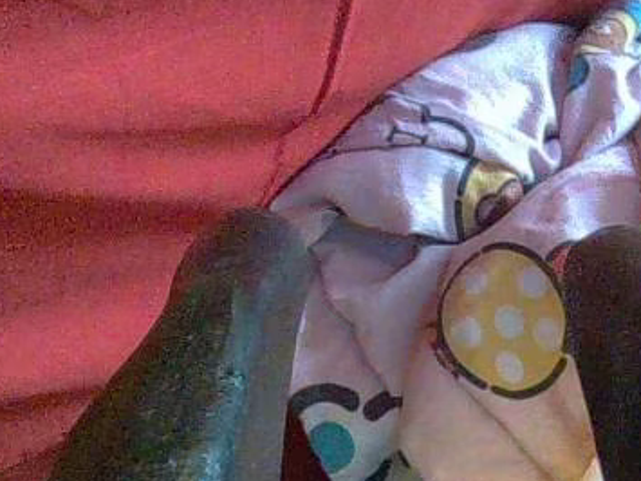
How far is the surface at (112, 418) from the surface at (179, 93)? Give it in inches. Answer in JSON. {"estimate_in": 5.8}
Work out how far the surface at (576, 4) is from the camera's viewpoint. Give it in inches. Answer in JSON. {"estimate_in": 18.6}
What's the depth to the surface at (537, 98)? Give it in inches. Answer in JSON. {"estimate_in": 16.2}
